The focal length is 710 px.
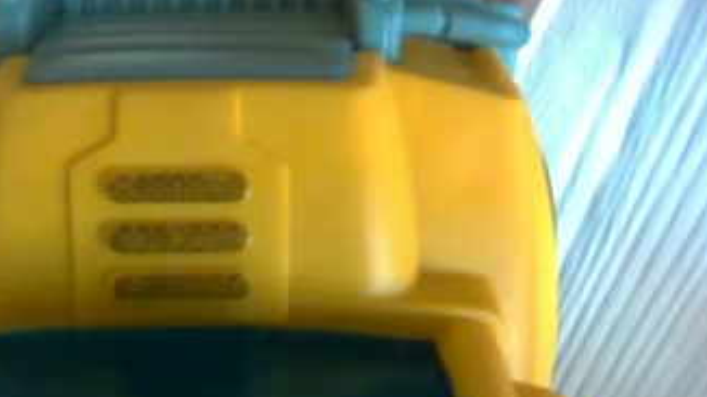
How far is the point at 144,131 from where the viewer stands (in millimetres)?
62

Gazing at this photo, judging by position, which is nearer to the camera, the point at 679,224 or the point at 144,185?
the point at 144,185

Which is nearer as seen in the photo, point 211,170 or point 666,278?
point 211,170

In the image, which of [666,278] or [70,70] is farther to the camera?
[666,278]

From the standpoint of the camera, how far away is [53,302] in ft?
0.200

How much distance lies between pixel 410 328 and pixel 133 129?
0.031 m

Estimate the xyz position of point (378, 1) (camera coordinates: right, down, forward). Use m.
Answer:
(0.002, -0.019, 0.073)

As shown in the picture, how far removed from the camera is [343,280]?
6.6 cm

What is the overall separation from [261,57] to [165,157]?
0.044 ft

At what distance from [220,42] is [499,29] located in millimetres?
34

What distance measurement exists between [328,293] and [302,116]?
0.054 feet

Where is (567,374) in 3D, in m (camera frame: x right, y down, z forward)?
(0.084, 0.071, 0.298)

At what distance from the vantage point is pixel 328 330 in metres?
0.065

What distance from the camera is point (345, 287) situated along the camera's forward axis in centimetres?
6.6

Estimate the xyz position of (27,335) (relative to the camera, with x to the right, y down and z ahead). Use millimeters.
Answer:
(-30, 12, 59)

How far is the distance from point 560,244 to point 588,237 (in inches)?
0.41

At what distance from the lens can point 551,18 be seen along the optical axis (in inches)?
9.52

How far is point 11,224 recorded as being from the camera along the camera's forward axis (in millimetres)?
60

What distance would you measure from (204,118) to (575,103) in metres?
0.212

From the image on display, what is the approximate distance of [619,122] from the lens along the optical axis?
0.262 meters

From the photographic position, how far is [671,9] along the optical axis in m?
0.251
